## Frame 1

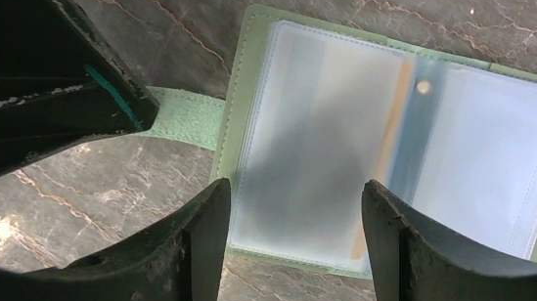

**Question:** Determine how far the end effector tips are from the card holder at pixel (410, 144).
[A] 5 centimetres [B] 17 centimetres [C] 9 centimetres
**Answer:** [A] 5 centimetres

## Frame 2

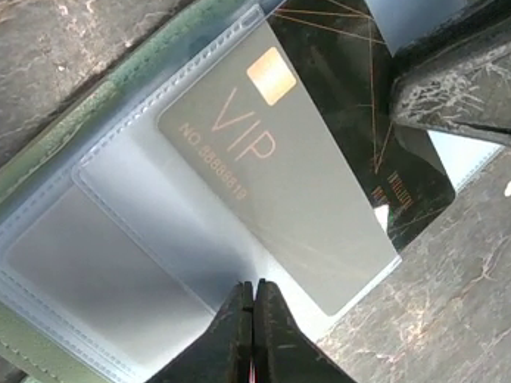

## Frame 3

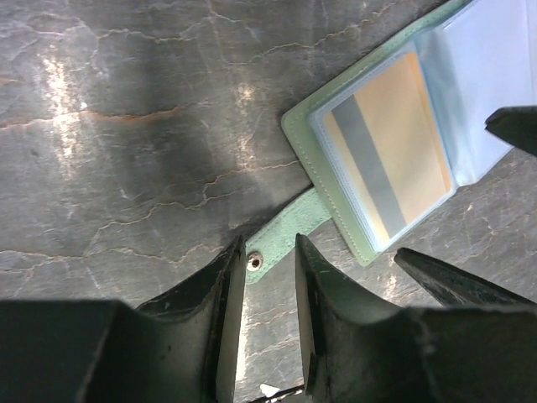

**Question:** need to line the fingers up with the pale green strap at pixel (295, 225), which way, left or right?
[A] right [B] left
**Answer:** [A] right

